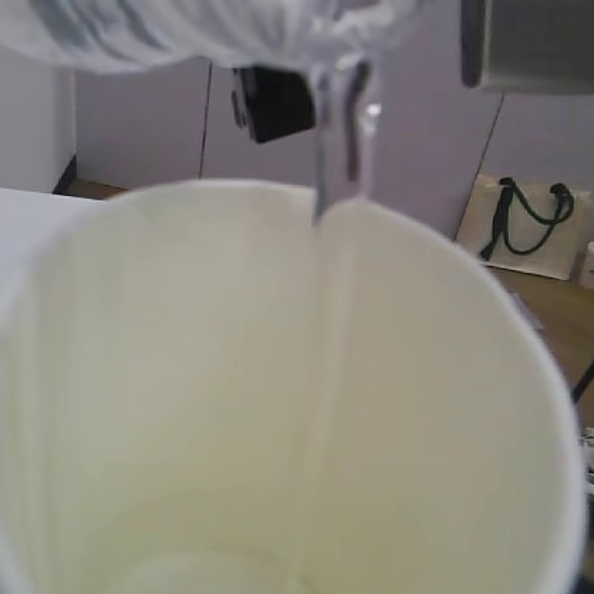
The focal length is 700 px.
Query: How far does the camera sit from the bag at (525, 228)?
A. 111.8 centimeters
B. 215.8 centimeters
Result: B
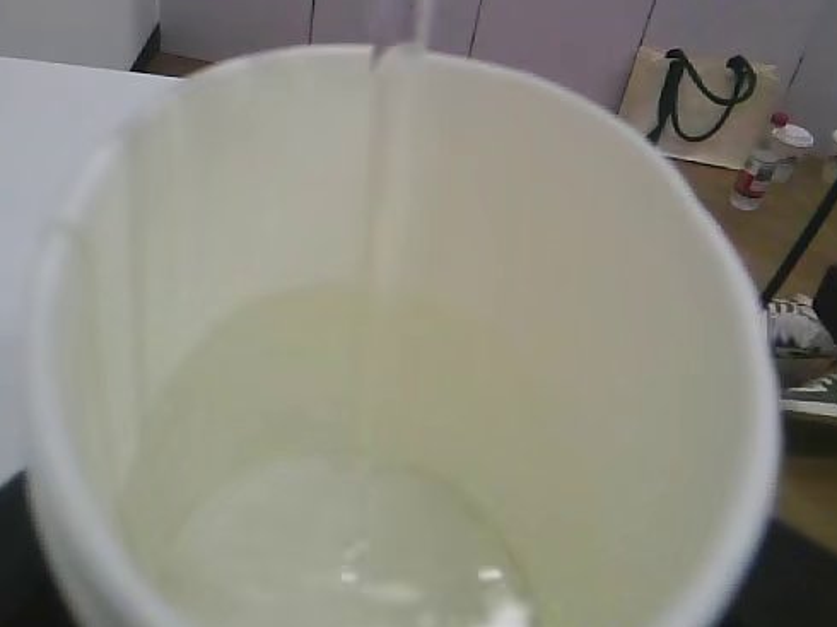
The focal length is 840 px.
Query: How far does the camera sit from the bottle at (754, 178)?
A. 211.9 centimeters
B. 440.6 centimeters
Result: A
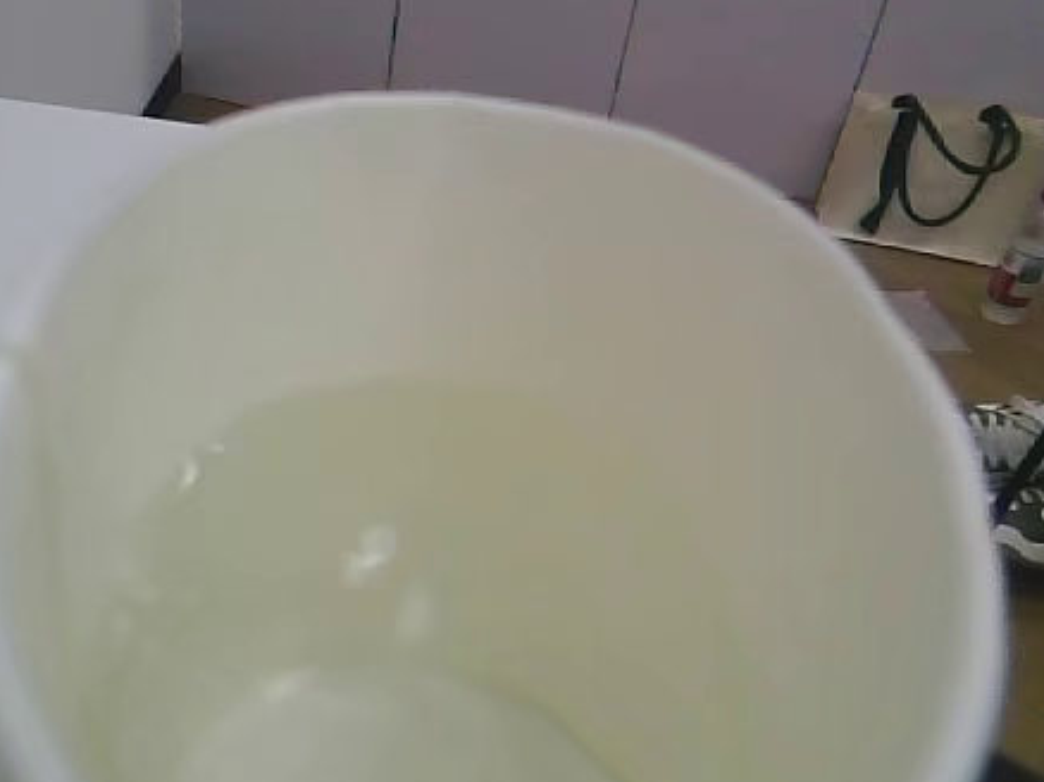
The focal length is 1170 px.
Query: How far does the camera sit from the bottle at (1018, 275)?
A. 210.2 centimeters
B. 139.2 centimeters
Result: A
